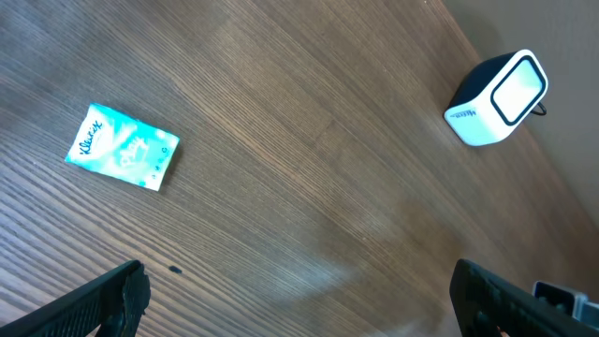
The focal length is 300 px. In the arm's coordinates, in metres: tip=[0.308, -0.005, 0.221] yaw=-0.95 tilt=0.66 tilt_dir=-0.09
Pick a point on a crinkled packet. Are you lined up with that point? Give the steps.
Crinkled packet: pixel (122, 149)
Going straight down, the gripper lands at: (194, 206)
Error right in the image: about -0.063 m
Error up in the image: about 0.053 m
Image right, in the arm's axes = (cos(yaw), sin(yaw)) = (cos(-0.95), sin(-0.95)) = (0.582, -0.813)
Image up, in the arm's axes = (-sin(yaw), cos(yaw)) = (0.813, 0.582)
Move = error right * image right + error up * image up = -0.063 * (0.582, -0.813) + 0.053 * (0.813, 0.582) = (0.006, 0.082) m
New position = tip + move = (0.308, -0.005) + (0.006, 0.082) = (0.314, 0.077) m
Length of the move = sqrt(0.006^2 + 0.082^2) = 0.082 m
Lined up (within 0.02 m)? 0.082 >= 0.02, so no
